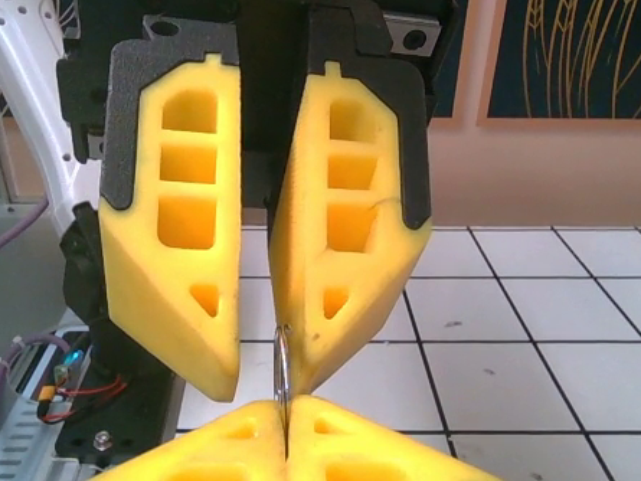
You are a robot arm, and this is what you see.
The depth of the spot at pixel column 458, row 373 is 47.9 cm.
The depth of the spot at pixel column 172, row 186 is 10.4 cm.
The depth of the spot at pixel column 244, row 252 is 62.8 cm.
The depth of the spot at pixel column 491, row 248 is 65.6 cm.
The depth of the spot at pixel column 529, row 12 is 65.1 cm.
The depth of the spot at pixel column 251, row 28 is 13.3 cm.
